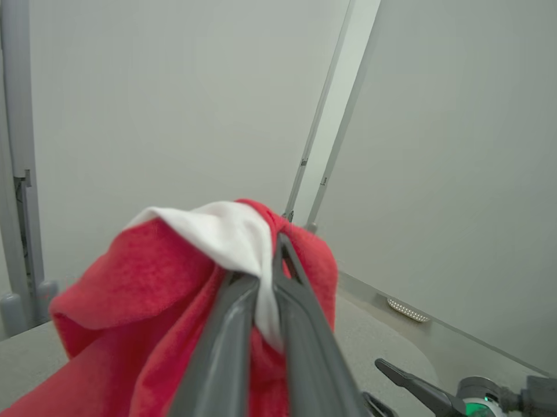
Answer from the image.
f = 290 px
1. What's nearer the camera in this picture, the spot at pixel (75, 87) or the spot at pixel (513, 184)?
spot at pixel (75, 87)
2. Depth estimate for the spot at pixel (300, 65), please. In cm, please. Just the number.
97.3
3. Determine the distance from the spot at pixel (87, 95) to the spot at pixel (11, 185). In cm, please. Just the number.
20.7
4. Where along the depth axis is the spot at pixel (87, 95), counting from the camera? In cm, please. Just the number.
50.0
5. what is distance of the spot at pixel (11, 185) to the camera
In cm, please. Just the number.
47.1
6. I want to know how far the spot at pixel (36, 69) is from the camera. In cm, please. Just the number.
42.4
